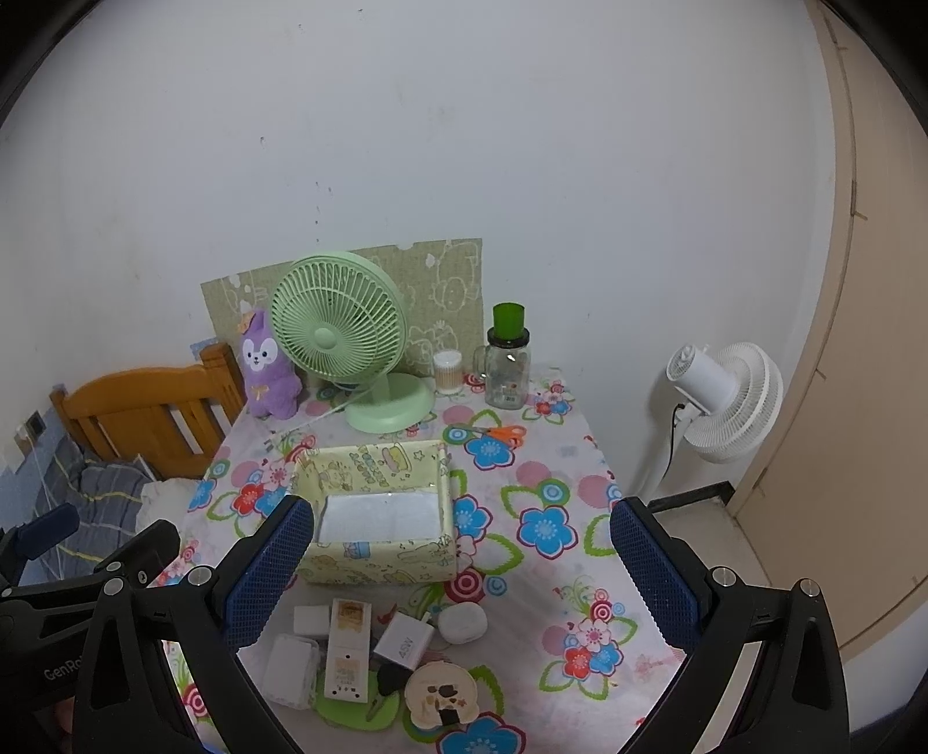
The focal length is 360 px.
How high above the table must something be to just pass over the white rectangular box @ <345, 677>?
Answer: The top of the white rectangular box @ <345, 677> is 3.4cm above the table.
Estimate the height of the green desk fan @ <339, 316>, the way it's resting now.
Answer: The green desk fan @ <339, 316> stands 31.0cm high.
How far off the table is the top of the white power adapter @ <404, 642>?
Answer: The top of the white power adapter @ <404, 642> is 2.6cm above the table.
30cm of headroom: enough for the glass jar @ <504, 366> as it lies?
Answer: Yes.
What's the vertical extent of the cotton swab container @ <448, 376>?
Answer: The cotton swab container @ <448, 376> stands 7.3cm high.
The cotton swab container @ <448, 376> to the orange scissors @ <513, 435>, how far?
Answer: As the crow flies, the cotton swab container @ <448, 376> to the orange scissors @ <513, 435> is 17.6cm.
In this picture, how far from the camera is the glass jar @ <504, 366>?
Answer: In camera coordinates, the glass jar @ <504, 366> has a depth of 60.4cm.
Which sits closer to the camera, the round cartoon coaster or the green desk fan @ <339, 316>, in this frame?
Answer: Comparing the round cartoon coaster and the green desk fan @ <339, 316>, the smaller distance from the camera belongs to the round cartoon coaster.
